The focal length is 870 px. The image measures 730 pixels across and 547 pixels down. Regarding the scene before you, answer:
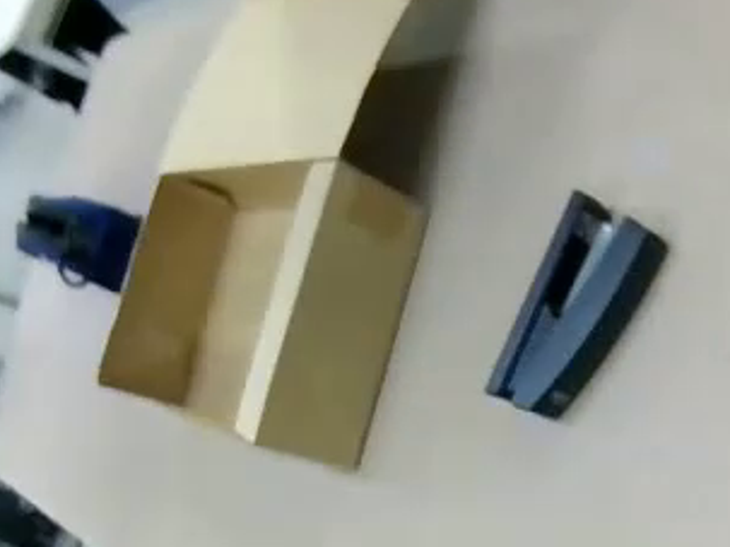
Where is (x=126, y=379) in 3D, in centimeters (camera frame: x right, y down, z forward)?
(-19.8, 8.6, 70.6)

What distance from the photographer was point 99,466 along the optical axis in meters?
0.828

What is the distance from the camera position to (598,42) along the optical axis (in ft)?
1.738

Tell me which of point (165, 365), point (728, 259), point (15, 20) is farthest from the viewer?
point (15, 20)

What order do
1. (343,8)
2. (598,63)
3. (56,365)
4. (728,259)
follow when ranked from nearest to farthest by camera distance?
1. (728,259)
2. (598,63)
3. (343,8)
4. (56,365)

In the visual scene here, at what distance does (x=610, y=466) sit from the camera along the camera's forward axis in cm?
43.2

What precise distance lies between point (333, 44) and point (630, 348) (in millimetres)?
302

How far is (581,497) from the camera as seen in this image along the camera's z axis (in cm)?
43.8

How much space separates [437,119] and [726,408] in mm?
309

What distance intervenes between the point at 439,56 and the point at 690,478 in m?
0.369

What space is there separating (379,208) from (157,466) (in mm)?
343

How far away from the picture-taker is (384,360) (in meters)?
0.576

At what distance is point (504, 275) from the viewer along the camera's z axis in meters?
0.528

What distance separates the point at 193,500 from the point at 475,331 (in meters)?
0.306

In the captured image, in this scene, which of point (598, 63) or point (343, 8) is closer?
point (598, 63)

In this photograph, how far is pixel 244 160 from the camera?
618 mm

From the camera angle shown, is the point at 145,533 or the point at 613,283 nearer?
the point at 613,283

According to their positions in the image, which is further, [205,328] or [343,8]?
[205,328]

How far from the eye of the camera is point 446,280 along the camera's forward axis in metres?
0.562

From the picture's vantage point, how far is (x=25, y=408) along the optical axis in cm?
102.4

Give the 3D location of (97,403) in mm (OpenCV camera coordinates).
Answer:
(-278, 132, 875)

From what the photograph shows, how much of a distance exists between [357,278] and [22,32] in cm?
153.9

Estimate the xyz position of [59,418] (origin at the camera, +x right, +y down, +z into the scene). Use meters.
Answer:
(-0.344, 0.158, 0.935)
